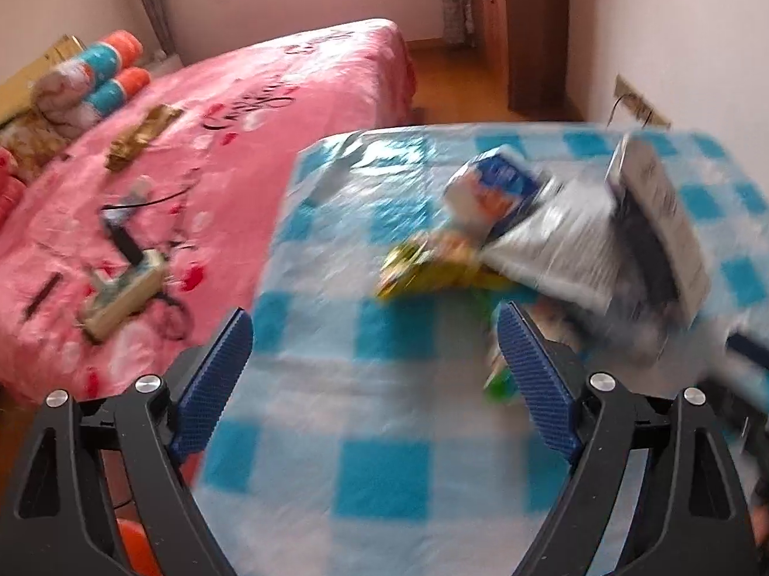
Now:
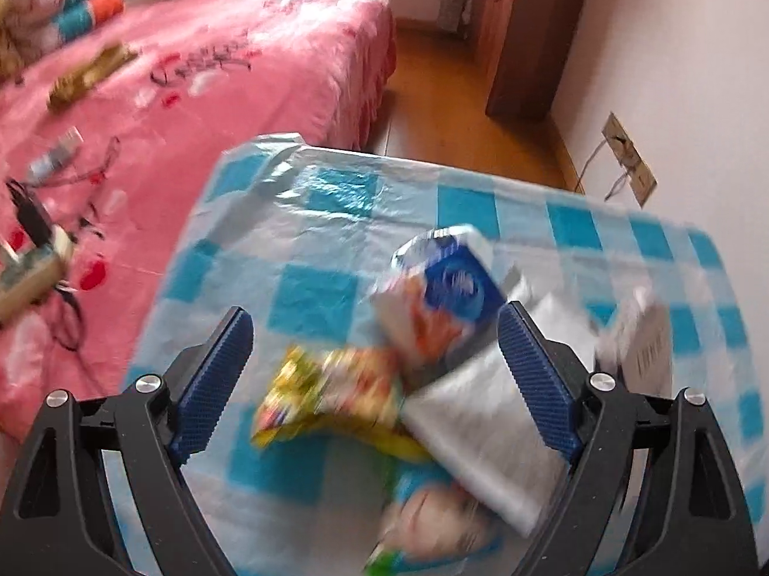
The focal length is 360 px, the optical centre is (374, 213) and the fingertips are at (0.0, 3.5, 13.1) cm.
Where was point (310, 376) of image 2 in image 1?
[411, 248]
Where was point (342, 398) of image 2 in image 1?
[439, 251]
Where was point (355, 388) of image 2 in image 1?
[447, 245]
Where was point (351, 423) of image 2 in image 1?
[448, 268]
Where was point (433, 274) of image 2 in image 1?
[484, 168]
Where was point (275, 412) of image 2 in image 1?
[389, 277]
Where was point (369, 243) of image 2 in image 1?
[433, 179]
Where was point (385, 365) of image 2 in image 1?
[465, 233]
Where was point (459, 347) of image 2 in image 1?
[513, 211]
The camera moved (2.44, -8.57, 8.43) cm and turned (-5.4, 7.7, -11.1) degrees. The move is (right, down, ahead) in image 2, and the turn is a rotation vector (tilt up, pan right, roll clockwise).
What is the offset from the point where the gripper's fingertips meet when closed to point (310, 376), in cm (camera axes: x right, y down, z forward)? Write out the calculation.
In image 1: (411, 248)
Lens distortion: too large to triangulate
Depth by eye ≈ 17.5 cm
Right of the camera ≈ -3.4 cm
Down from the camera ≈ 8.6 cm
From the fingertips = (right, down, depth) − fingertips = (-3.4, 8.6, 17.5) − (0.0, 3.5, 13.1) = (-3.4, 5.1, 4.4) cm
Would the fingertips close on that exact spot? no
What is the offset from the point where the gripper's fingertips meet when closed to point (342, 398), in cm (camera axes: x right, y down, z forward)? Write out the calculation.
In image 1: (439, 251)
Lens distortion: too large to triangulate
Depth by eye ≈ 16.3 cm
Right of the camera ≈ -1.6 cm
Down from the camera ≈ 9.2 cm
From the fingertips = (right, down, depth) − fingertips = (-1.6, 9.2, 16.3) − (0.0, 3.5, 13.1) = (-1.6, 5.7, 3.2) cm
Would the fingertips close on that exact spot? no
